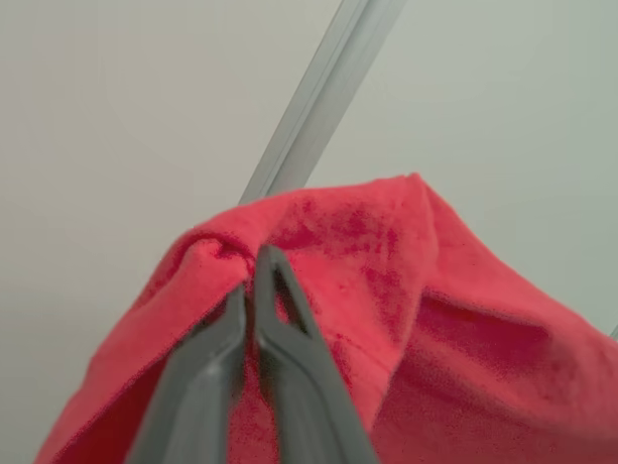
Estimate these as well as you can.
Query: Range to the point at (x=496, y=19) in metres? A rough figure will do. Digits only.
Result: 0.59
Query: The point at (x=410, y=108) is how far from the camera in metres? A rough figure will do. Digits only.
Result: 0.58
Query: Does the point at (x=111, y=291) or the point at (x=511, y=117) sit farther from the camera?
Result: point at (x=511, y=117)
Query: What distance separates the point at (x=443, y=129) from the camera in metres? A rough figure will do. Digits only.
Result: 0.63
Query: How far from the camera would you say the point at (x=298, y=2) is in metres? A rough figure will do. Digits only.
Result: 0.44
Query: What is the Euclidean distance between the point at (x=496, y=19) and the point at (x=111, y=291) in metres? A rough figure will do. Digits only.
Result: 0.53
